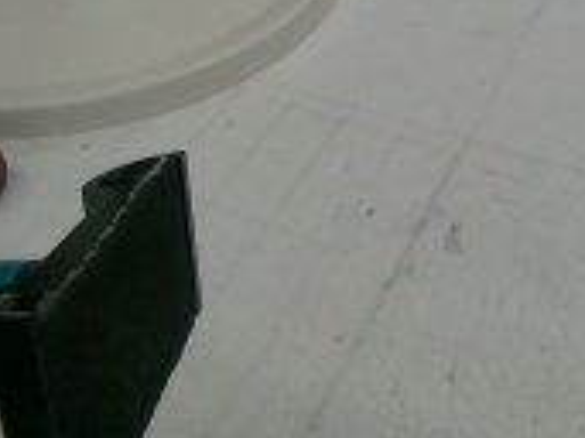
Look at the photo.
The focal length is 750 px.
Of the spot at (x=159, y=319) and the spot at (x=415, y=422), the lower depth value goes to the spot at (x=159, y=319).
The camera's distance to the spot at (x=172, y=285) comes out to 0.096 meters.
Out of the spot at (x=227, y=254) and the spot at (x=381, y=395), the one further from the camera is the spot at (x=227, y=254).
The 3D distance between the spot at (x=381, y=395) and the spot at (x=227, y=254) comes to 0.059 meters.
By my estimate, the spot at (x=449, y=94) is 0.243 meters from the camera.
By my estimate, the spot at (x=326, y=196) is 0.218 meters from the camera.
